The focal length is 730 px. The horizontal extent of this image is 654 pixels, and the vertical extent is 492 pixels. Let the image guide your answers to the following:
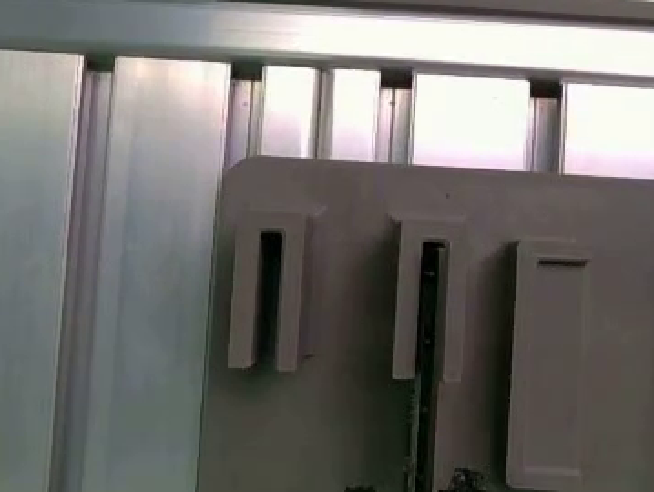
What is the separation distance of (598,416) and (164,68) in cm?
14.2

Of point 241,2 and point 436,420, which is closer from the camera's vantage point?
point 436,420

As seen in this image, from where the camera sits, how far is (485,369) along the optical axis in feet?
0.59

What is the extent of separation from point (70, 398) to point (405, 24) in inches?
5.16

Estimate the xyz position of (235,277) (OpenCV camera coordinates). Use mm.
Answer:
(-20, 7, 163)

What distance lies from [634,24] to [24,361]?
0.18 metres

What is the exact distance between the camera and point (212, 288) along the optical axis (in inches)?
7.41

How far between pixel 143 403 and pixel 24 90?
0.288 feet

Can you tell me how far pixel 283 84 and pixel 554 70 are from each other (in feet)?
0.23

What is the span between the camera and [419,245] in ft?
0.52

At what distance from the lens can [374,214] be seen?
0.595ft

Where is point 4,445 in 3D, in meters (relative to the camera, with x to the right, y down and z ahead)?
(-0.083, 0.051, 0.192)

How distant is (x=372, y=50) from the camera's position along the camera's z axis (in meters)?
0.19

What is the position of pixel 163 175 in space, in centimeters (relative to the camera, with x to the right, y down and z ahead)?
(-4.3, -1.8, 19.0)

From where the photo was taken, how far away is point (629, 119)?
0.606 feet

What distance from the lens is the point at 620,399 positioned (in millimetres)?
179

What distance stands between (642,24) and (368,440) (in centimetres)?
13.0

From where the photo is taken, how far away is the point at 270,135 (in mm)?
189

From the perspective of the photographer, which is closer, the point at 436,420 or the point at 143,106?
the point at 436,420

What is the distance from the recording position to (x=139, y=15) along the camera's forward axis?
19.0 centimetres

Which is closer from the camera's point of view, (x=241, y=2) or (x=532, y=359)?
(x=532, y=359)
